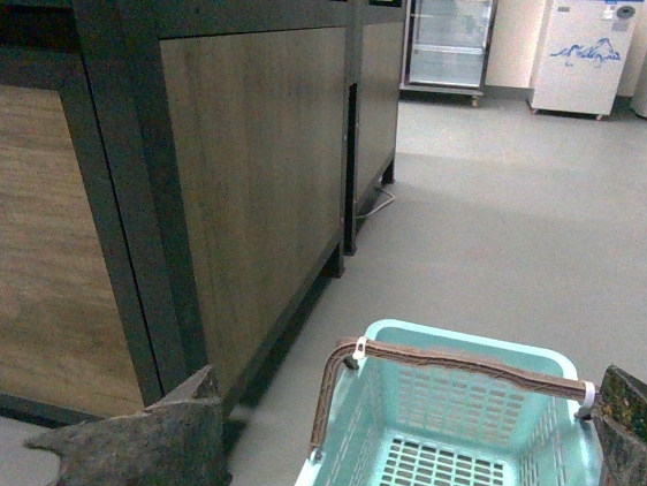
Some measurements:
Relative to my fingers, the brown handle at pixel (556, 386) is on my right.
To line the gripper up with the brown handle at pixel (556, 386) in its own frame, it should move 161mm to the right and 216mm down.
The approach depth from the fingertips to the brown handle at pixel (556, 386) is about 230mm.
